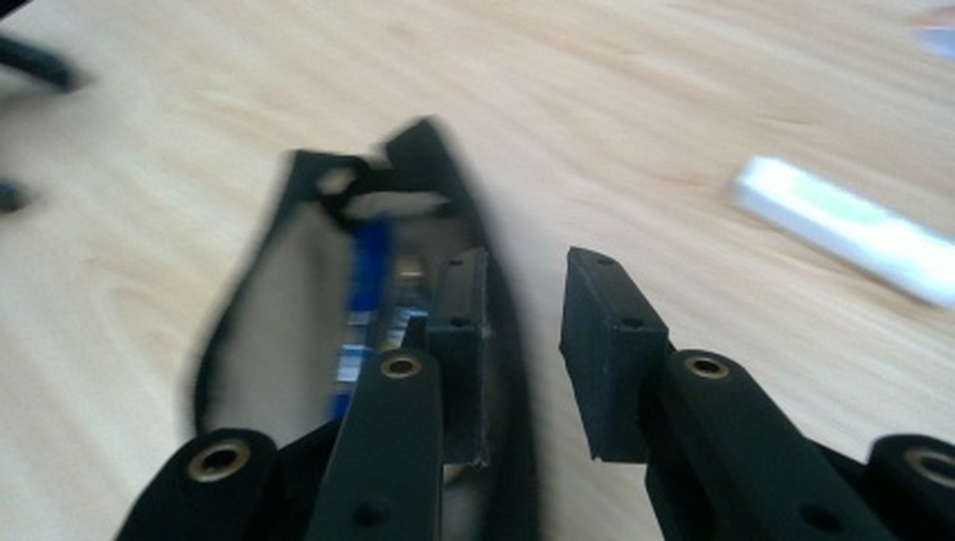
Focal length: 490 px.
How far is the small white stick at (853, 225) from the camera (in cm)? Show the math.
Physical size ≈ 2.5 cm
Edge pixels: (838, 255), (867, 199)
Size in the image = √((867 − 838)² + (255 − 199)²) = 63 px
Depth = focal length × physical size ÷ size in the image = 490 × 2.5 ÷ 63 = 19.4 cm
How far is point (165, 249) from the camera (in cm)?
25.8
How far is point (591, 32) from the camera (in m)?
0.295
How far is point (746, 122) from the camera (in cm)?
25.4
